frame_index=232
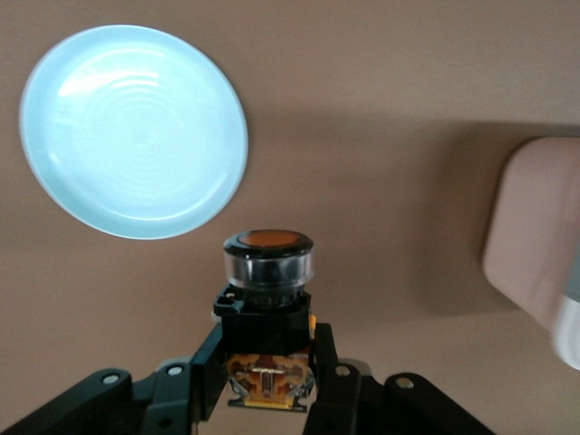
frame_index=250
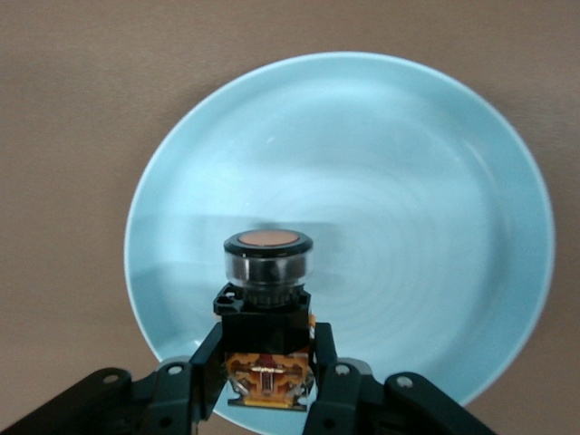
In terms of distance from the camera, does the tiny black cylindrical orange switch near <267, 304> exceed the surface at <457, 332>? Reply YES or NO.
NO.

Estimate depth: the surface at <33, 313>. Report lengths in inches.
7.3 inches.

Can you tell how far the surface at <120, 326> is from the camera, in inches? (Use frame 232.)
15.2 inches.

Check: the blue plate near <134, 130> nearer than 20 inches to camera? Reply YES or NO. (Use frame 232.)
YES.

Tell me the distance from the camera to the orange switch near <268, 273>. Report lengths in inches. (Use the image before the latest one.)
5.2 inches.

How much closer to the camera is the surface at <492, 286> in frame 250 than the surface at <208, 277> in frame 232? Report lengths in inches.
8.7 inches.

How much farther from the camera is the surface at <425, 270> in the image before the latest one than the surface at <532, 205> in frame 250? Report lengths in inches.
11.9 inches.

